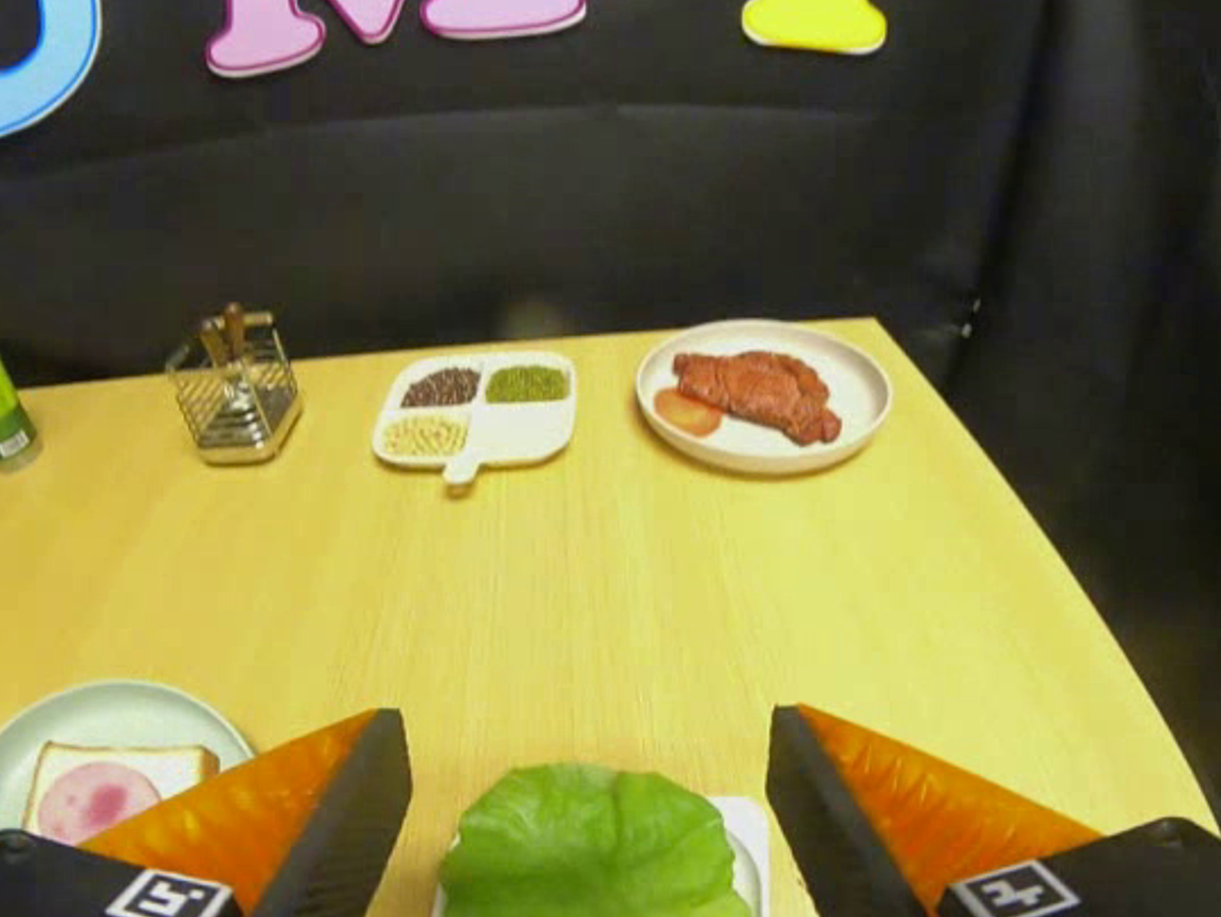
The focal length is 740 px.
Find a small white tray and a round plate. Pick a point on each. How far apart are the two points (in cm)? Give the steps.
Small white tray: at (516, 430), depth: about 55.3 cm
Round plate: at (747, 446), depth: about 52.1 cm
Offset in the image plane: about 16.8 cm
Depth offset = 55.3 - 52.1 = 3.2 cm
Total distance = sqrt(offset in the image plane^2 + depth offset^2) = sqrt(16.8^2 + 3.2^2) = 17.1 cm
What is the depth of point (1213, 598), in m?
0.625
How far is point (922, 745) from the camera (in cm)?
31.3
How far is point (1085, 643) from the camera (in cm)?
34.8
